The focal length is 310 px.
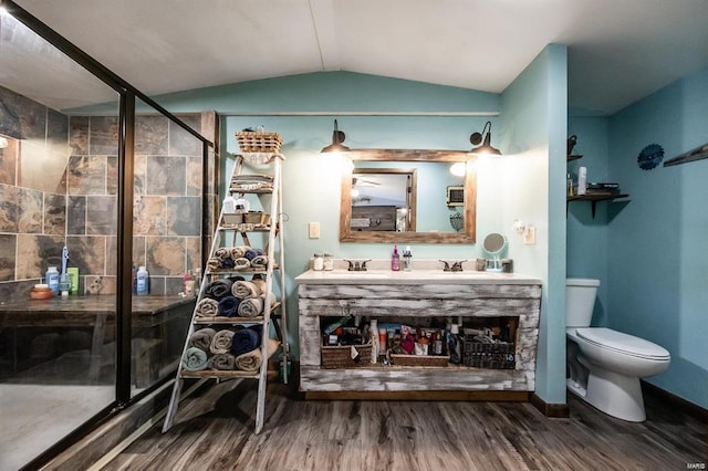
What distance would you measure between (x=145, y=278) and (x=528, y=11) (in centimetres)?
297

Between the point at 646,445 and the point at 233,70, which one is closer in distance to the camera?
the point at 646,445

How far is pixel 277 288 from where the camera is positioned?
247 centimetres

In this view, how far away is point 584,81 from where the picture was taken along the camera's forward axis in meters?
2.19

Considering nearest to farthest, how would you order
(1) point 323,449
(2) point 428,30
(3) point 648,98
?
(1) point 323,449 < (2) point 428,30 < (3) point 648,98

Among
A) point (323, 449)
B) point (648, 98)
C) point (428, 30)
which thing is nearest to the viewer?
point (323, 449)

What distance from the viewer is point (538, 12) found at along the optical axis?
166cm

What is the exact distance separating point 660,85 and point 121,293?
3.61 metres

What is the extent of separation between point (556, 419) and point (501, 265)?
3.27ft

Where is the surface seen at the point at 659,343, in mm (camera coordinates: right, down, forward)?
(2087, 736, 2125)

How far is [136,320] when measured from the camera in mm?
1800

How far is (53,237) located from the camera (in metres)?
2.20

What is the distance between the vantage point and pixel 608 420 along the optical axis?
1.80m

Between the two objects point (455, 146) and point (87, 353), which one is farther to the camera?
point (455, 146)

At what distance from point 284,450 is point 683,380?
8.07 feet

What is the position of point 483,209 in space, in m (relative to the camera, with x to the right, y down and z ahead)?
(1.06, -0.21, 2.53)

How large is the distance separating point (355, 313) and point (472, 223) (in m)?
1.25

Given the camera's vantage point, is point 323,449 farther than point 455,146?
No

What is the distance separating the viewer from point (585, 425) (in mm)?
1762

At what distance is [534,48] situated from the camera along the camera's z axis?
1933 mm

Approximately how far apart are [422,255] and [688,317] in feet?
5.59

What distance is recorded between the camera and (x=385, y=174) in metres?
2.52

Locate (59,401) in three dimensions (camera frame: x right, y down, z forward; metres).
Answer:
(-1.65, 0.93, 1.75)
